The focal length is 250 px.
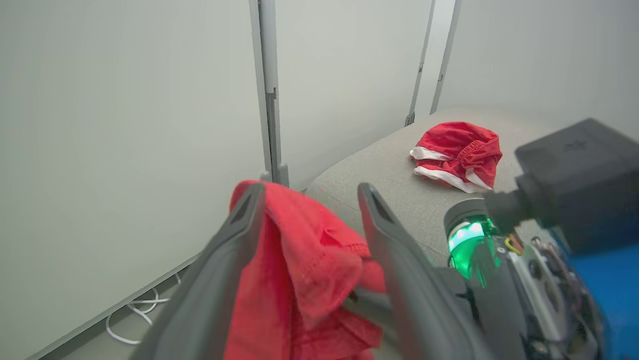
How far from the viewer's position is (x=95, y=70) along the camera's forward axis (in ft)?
1.354

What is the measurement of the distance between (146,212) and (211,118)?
0.891 feet

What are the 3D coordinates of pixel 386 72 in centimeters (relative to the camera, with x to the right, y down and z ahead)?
(32.0, -48.5, 118.3)

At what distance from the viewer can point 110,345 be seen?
55.3cm

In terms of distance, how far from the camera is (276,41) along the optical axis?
0.677 meters

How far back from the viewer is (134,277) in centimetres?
58.7

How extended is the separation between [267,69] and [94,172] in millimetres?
475

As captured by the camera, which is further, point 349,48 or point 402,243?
point 349,48

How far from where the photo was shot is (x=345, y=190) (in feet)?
1.773

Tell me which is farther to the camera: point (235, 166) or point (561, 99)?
point (561, 99)

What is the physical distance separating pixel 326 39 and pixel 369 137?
0.591 meters

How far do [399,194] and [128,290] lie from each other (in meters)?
0.690

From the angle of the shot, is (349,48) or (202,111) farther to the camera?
(349,48)

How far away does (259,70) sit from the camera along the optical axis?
67.4 cm

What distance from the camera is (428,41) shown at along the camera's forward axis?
136.7cm

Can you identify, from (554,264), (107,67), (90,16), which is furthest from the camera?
(107,67)

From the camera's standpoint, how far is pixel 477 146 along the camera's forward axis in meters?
0.464

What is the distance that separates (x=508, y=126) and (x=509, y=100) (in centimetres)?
41.4

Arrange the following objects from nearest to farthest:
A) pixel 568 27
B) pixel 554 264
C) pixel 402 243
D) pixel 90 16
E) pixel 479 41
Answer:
pixel 402 243 → pixel 554 264 → pixel 90 16 → pixel 568 27 → pixel 479 41

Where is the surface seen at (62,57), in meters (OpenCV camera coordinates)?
(-0.425, -0.189, 0.374)

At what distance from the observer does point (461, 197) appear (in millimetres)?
480

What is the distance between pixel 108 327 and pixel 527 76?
5.785 ft

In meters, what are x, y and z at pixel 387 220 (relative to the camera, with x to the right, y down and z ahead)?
(0.022, 0.016, 0.079)
